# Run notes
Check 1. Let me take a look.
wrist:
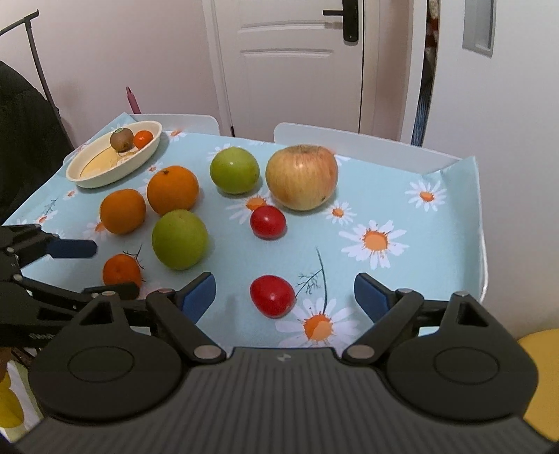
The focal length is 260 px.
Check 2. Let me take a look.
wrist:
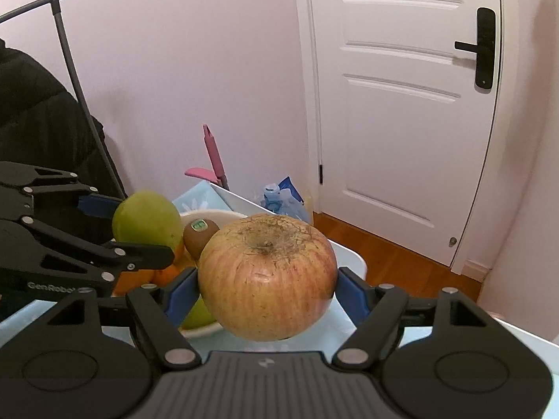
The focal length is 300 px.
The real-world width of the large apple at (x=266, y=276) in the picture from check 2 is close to six centimetres.
